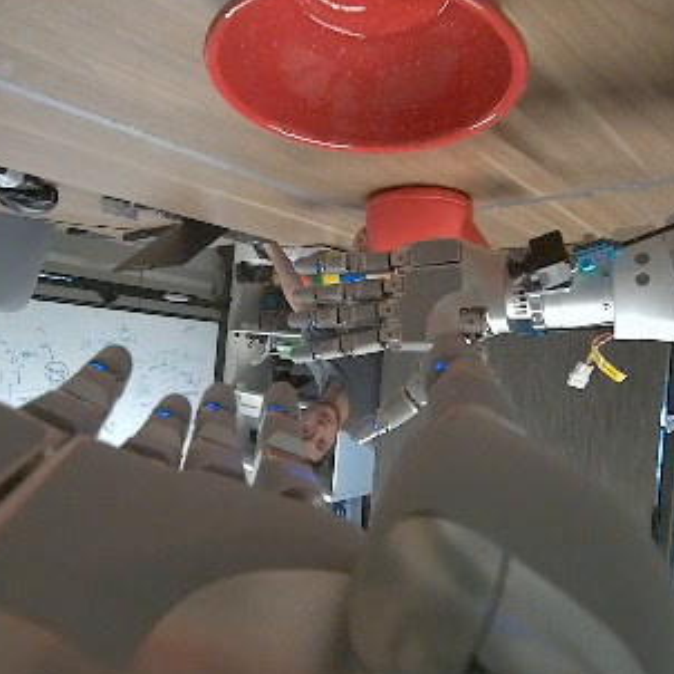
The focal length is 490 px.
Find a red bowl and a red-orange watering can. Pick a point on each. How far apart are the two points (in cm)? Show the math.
Red bowl: at (364, 50), depth: about 30.2 cm
Red-orange watering can: at (422, 219), depth: about 57.2 cm
Offset in the image plane: about 9.6 cm
Depth offset = 57.2 - 30.2 = 27.0 cm
Total distance = sqrt(offset in the image plane^2 + depth offset^2) = sqrt(9.6^2 + 27.0^2) = 28.7 cm
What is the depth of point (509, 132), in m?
0.422
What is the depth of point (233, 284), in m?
2.748
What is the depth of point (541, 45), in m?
0.303
